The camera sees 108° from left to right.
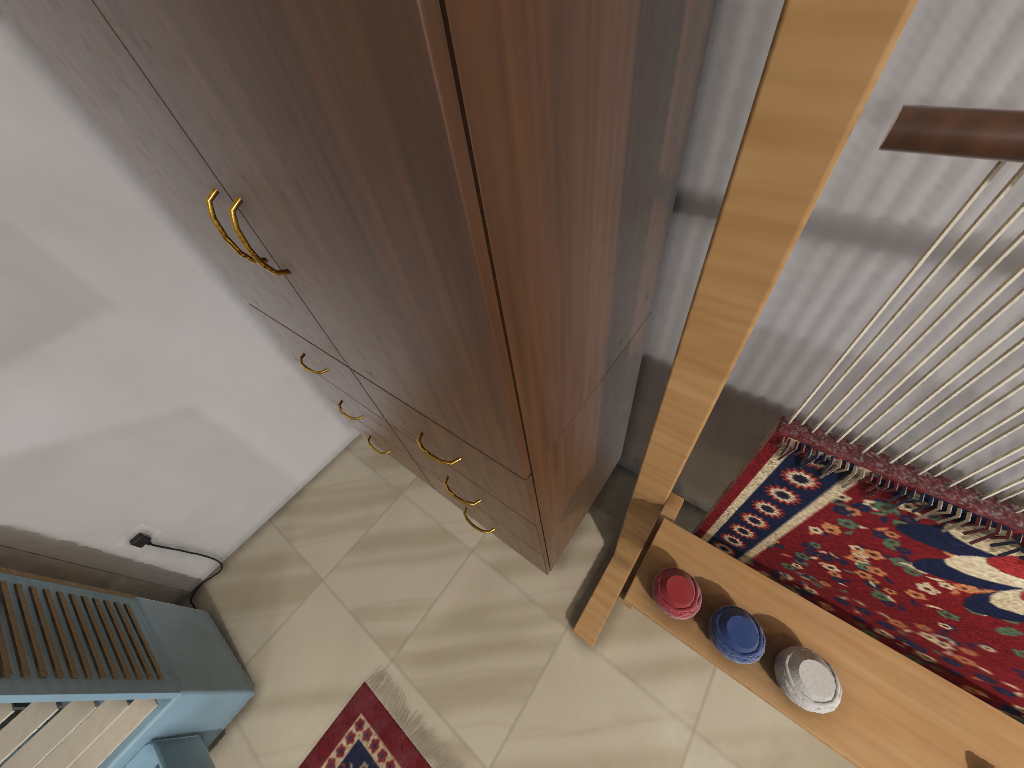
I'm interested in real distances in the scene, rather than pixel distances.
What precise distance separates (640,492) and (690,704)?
715 millimetres

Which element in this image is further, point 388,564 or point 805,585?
point 388,564

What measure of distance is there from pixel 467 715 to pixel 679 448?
1.049 m

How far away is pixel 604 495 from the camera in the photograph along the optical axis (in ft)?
4.703

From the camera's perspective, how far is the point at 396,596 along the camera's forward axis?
130.1 cm

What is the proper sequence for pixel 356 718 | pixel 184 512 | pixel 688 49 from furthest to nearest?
pixel 184 512 → pixel 356 718 → pixel 688 49

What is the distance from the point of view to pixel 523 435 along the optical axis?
0.563m

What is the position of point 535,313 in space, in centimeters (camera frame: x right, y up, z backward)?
(2.8, 8.3, -43.5)

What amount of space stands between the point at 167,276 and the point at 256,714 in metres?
1.320

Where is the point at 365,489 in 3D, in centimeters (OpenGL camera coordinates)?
(-62.5, -45.0, -158.0)

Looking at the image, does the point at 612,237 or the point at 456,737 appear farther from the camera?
the point at 456,737

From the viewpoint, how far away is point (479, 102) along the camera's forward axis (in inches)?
9.95

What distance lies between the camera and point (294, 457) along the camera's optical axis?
1527 millimetres

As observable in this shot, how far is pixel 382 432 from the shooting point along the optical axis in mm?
1271

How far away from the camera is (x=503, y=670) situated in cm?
113.3

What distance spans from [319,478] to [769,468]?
65.95 inches

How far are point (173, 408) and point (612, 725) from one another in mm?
1566

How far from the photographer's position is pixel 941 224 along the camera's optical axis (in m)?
0.502

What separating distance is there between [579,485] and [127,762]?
4.277ft

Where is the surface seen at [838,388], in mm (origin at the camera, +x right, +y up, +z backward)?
(654, -9, -741)

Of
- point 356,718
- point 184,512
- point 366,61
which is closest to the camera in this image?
point 366,61

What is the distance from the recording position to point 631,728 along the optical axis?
101.7cm

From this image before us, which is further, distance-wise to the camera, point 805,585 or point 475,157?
point 805,585
